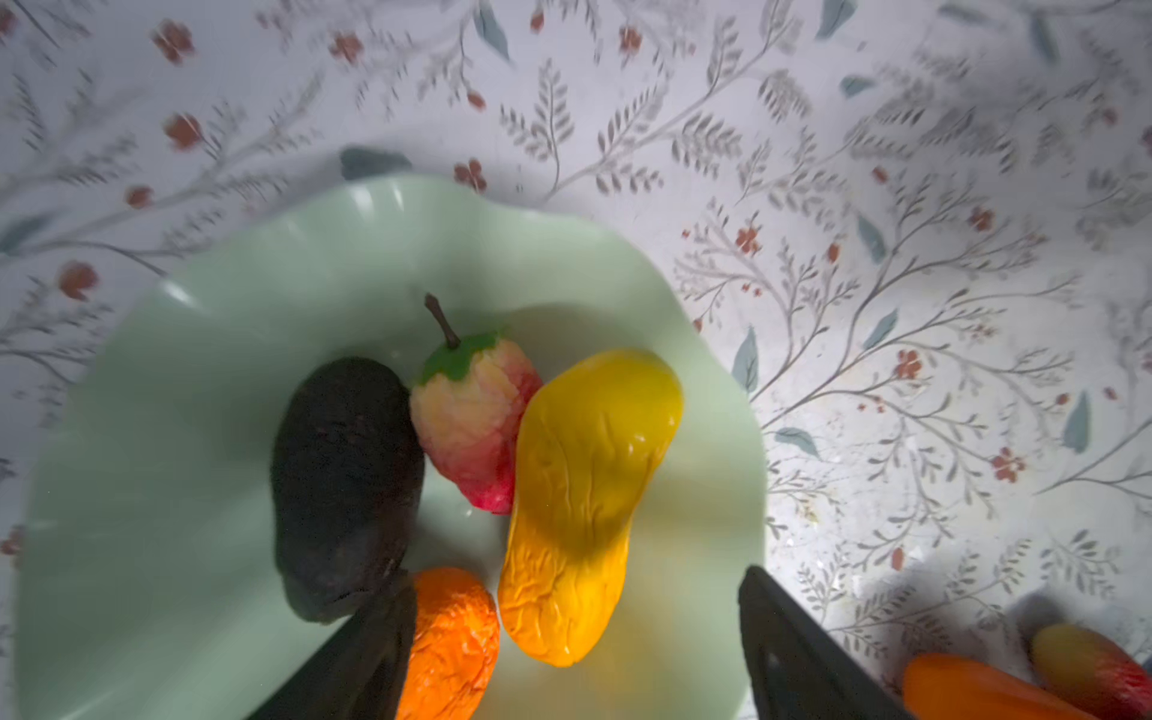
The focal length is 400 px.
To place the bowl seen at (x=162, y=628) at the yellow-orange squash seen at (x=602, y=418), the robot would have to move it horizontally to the right in the image.
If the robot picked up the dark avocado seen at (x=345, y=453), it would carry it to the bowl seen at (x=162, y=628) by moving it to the left in the frame.
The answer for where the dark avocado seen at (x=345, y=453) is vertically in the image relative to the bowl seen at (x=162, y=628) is up.
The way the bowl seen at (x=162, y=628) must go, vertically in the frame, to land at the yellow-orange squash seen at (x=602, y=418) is up.
